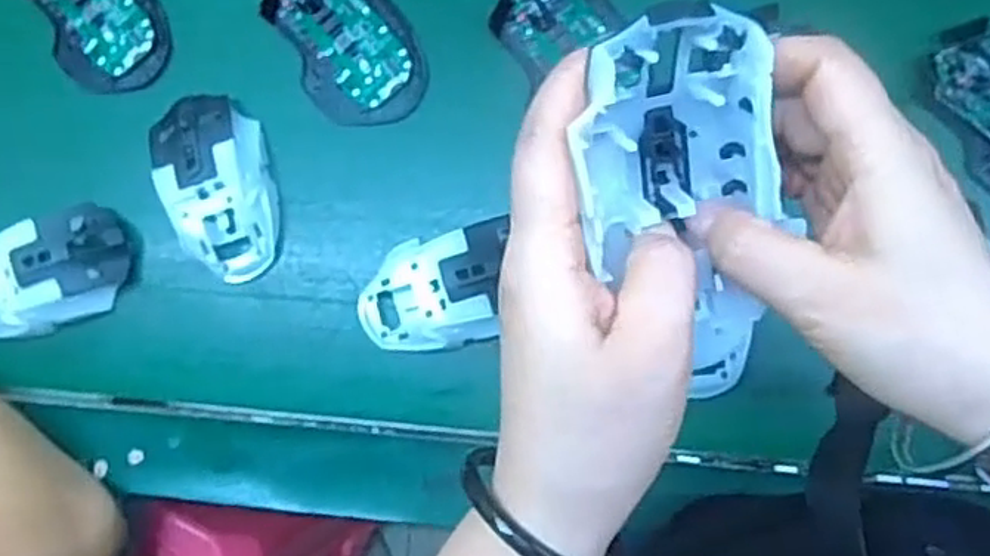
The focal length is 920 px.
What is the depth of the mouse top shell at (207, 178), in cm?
56.2
